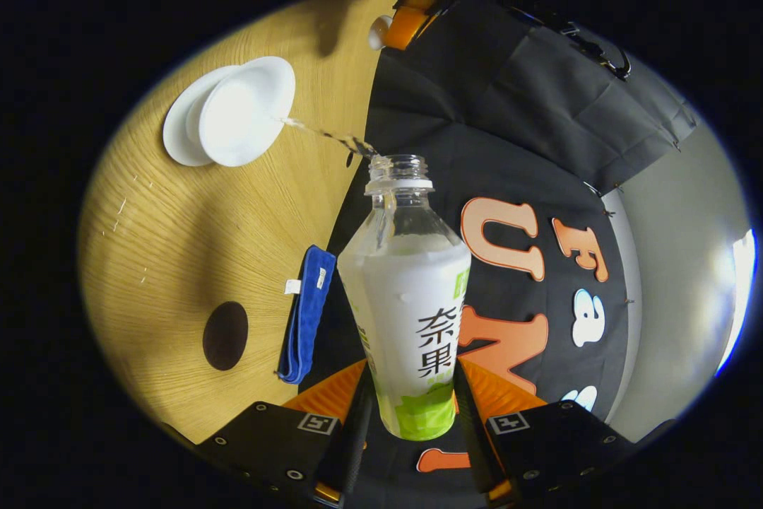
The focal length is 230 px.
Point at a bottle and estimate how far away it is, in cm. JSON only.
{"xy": [405, 259], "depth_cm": 7.2}
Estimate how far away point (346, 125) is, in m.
0.444
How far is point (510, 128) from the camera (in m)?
0.720
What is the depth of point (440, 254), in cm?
7.4
